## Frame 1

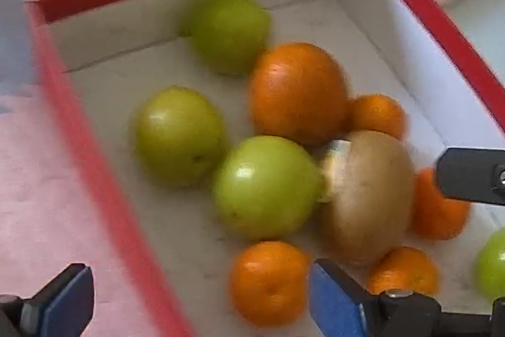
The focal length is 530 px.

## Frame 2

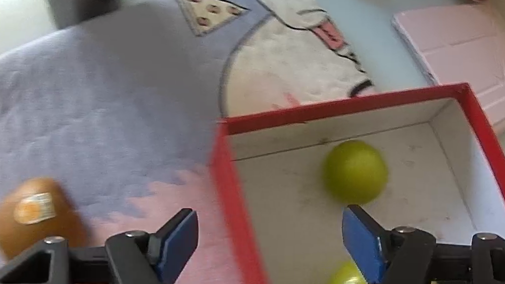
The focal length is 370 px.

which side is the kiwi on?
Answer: Left.
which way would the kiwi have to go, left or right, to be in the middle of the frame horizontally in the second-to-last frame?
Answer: Left.
